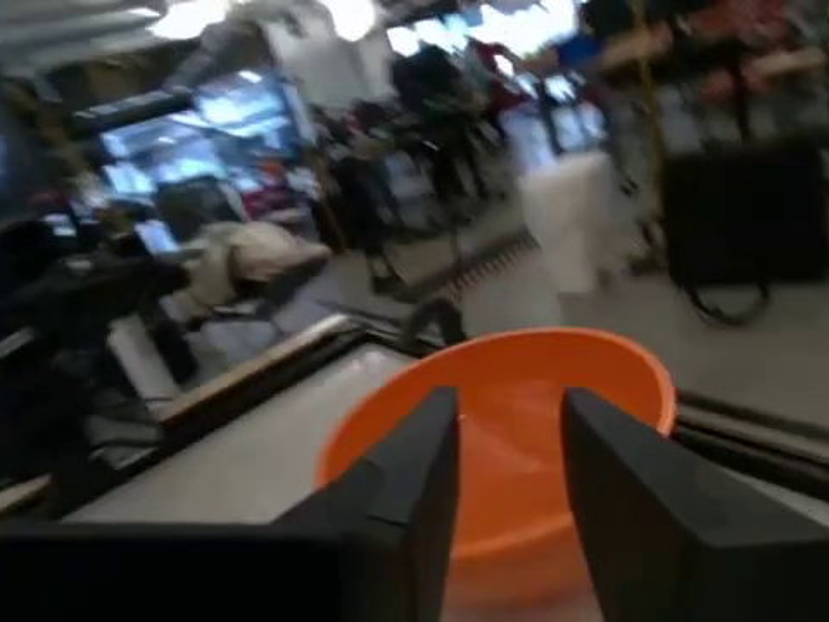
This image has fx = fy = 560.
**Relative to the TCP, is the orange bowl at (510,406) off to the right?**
yes

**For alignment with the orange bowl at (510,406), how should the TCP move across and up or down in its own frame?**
right 3.3 centimetres, down 16.4 centimetres

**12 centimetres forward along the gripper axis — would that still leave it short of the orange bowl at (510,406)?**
yes

